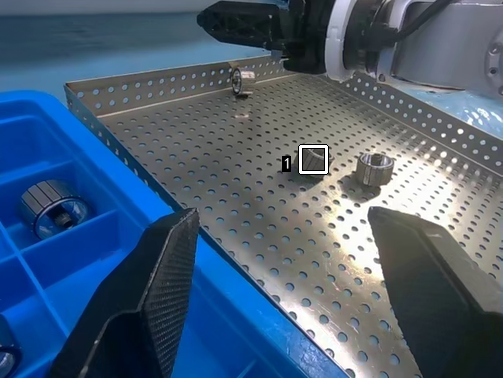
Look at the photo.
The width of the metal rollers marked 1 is 3.4 centimeters.
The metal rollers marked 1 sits 29.4 centimeters from the camera.
